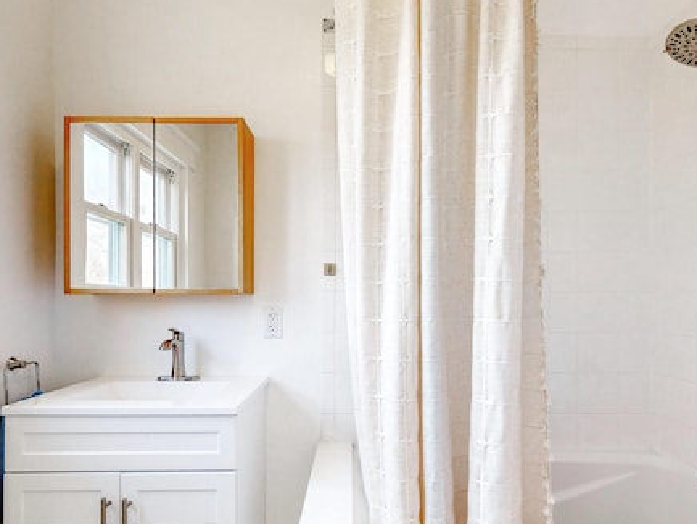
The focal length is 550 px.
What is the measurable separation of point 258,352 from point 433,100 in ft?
4.17

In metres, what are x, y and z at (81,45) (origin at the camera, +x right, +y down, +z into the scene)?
(-0.97, -0.78, 2.16)

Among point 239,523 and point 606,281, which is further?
point 606,281

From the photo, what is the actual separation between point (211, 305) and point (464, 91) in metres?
1.31

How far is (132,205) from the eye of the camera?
6.46ft

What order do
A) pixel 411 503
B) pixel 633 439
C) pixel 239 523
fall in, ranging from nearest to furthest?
pixel 411 503 → pixel 239 523 → pixel 633 439

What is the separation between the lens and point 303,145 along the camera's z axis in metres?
2.10

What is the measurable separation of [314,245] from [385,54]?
101 cm

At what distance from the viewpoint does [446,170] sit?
115 centimetres

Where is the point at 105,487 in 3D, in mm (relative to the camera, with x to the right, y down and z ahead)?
(-683, 641, 1575)

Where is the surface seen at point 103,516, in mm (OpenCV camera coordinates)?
(-685, 720, 1564)

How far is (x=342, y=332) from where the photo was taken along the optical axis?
6.63 feet

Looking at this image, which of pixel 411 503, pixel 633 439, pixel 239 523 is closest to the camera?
pixel 411 503

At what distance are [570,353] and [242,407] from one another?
1190 mm

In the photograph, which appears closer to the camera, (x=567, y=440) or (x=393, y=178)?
(x=393, y=178)

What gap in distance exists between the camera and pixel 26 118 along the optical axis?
2014 millimetres

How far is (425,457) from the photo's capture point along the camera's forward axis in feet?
3.53

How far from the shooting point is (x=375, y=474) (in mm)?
1117

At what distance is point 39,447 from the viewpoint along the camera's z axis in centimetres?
159

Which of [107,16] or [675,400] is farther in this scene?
[107,16]

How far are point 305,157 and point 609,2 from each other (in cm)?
128

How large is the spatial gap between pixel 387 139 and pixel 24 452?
52.7 inches

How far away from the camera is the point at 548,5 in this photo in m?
2.05
